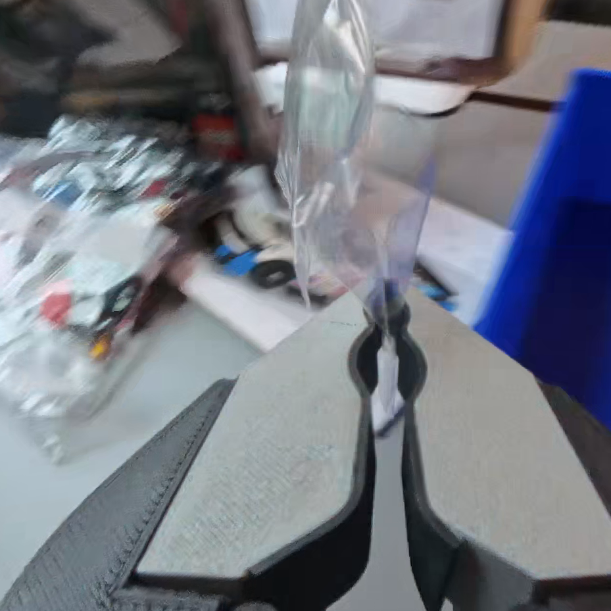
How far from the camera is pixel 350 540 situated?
0.07 meters

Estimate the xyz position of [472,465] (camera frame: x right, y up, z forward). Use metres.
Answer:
(0.026, -0.024, 0.075)

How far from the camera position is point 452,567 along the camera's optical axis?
6.7 cm

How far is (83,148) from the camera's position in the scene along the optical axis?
51.0 cm

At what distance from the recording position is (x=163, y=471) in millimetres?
81

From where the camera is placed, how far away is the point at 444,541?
66mm

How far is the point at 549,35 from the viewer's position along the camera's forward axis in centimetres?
57.0

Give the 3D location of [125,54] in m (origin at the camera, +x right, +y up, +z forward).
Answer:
(-0.138, 0.203, 0.476)

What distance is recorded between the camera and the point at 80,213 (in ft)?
1.52

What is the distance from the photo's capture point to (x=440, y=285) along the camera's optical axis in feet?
1.25
